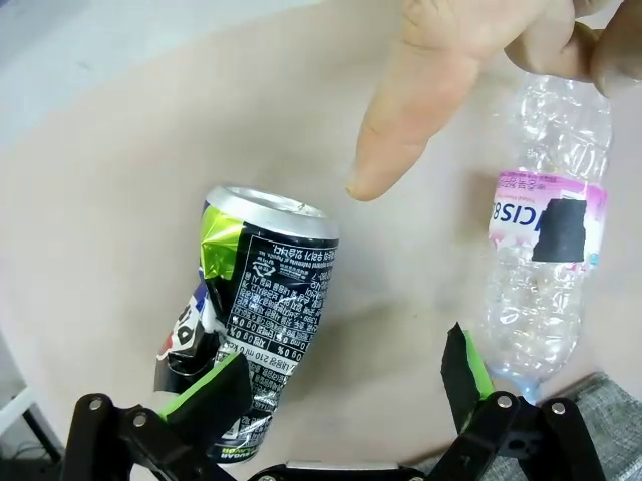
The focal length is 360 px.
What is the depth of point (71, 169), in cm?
15.0
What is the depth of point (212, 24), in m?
0.144
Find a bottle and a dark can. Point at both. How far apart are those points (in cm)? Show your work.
Bottle: at (547, 217), depth ≈ 12.5 cm
Dark can: at (268, 245), depth ≈ 11.7 cm
Offset in the image plane ≈ 10.6 cm
Depth offset = 12.5 − 11.7 = 0.8 cm
Total distance = √(offset in the image plane² + depth offset²) = √(10.6² + 0.8²) = 10.6 cm
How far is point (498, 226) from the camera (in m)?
0.145
